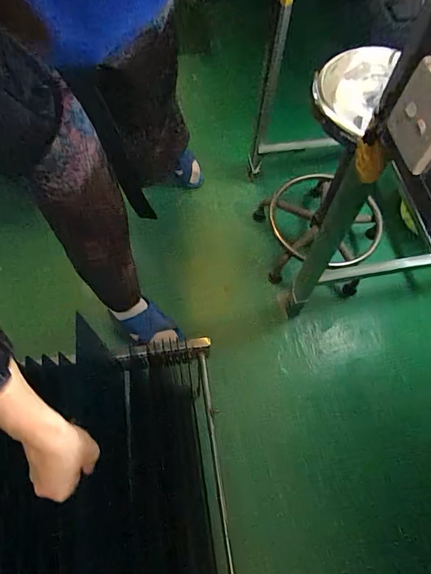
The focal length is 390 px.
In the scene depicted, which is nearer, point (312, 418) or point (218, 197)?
point (312, 418)

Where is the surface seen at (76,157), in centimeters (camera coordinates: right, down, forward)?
(-18.5, -17.1, 54.4)

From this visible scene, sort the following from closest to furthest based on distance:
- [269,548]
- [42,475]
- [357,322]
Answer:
[42,475]
[269,548]
[357,322]

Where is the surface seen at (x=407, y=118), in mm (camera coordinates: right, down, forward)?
(227, -197, 485)

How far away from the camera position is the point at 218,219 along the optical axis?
1.310 m

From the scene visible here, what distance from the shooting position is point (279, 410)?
39.48 inches

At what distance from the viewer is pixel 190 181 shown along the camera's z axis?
52.20 inches

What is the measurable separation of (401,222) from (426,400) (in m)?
0.568

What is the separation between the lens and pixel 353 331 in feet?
3.696

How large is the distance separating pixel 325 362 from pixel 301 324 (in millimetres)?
126

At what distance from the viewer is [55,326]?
1.058 metres

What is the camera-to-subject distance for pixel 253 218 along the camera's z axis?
1.284 meters

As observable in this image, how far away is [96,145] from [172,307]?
29.81 inches

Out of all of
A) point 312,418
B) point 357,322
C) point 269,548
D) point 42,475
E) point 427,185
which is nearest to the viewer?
point 42,475

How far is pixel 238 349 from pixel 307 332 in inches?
8.06

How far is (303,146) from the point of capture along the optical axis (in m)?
1.173

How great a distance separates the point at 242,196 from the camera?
4.314 feet

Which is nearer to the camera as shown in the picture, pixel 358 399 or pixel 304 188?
pixel 358 399

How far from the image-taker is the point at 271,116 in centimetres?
119.3

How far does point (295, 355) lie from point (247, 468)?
0.327 metres

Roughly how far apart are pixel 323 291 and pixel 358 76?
1.811ft

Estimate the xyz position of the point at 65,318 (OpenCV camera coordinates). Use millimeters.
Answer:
(-410, 89, 1078)

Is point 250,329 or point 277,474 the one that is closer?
point 277,474
